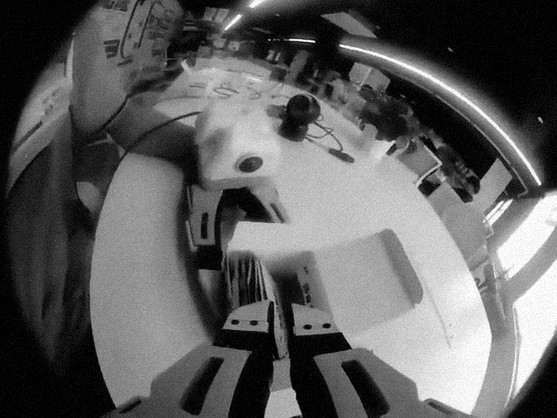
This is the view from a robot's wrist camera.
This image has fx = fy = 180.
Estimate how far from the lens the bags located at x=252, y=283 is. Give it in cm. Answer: 12.8 cm
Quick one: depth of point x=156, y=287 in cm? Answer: 14.4 cm
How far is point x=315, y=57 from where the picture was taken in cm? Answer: 330.9 cm
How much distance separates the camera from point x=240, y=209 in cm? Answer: 22.1 cm
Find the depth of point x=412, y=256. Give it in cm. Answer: 37.4 cm
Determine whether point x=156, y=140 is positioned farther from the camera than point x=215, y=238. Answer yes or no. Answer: yes
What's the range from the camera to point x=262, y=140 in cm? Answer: 14.9 cm
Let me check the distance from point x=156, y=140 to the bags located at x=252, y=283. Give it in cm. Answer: 27.5 cm
